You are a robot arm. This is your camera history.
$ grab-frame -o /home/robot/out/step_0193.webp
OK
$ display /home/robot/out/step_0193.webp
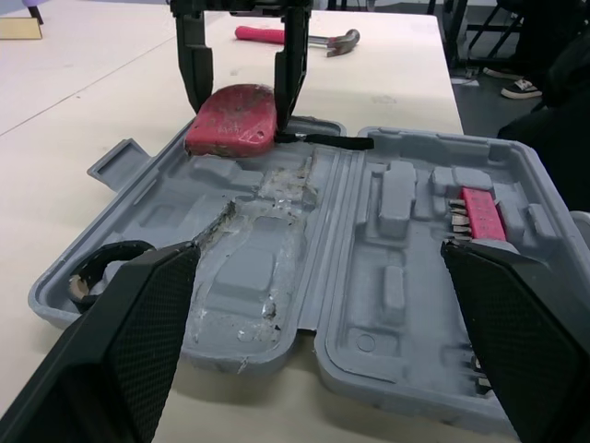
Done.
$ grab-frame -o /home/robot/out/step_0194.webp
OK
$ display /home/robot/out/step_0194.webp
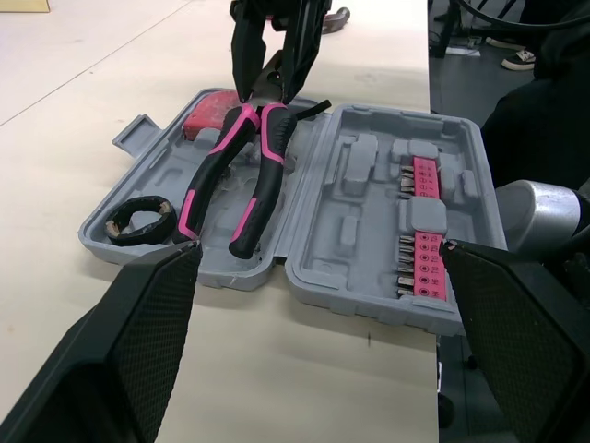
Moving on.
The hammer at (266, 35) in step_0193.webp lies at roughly 517 mm from the camera.
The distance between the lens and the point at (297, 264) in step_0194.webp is 197 mm.
